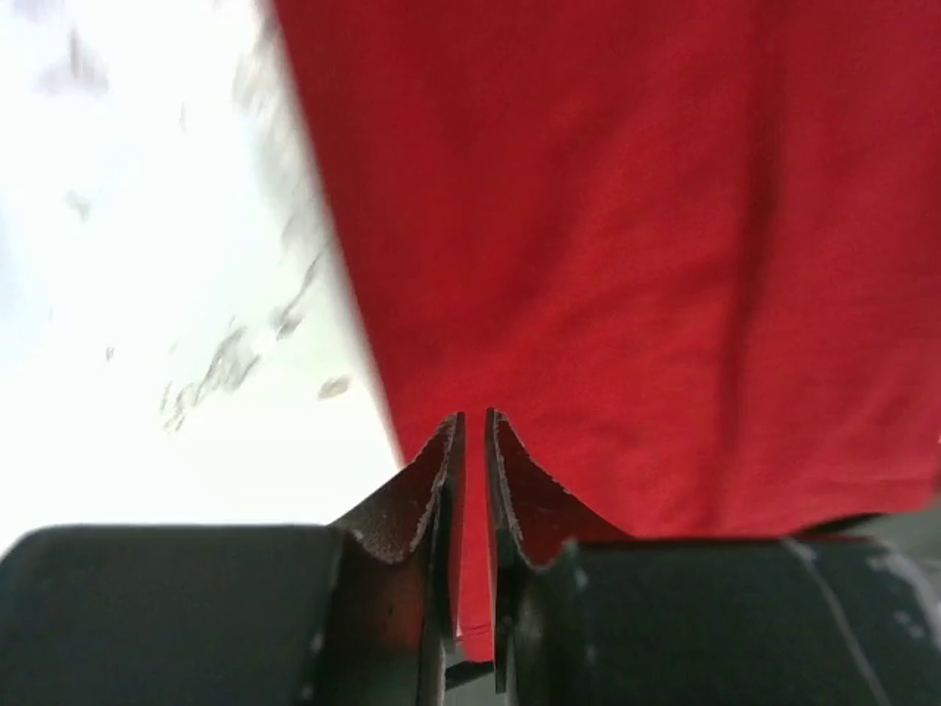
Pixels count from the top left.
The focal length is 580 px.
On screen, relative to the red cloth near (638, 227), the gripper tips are lower.
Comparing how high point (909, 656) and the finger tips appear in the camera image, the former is lower.
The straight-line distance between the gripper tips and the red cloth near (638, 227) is 82 mm.
